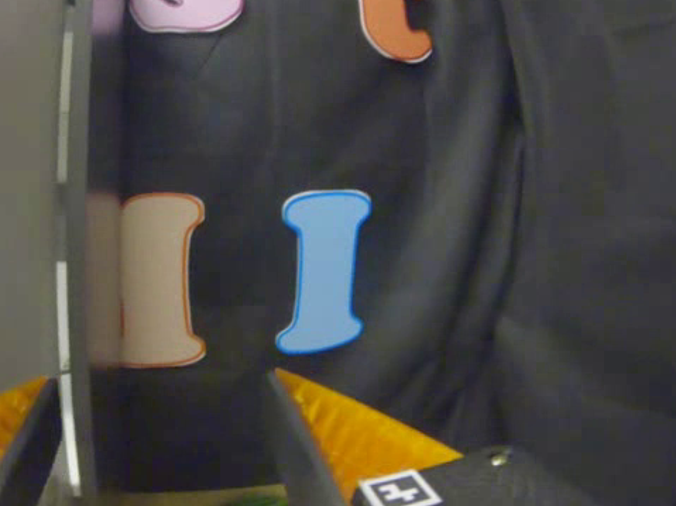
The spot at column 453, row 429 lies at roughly 1.002 metres from the camera.
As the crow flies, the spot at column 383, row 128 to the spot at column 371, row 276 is 0.292 metres.
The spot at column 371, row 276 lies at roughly 0.812 metres from the camera.
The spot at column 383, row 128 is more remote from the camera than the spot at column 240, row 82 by 0.124 metres.
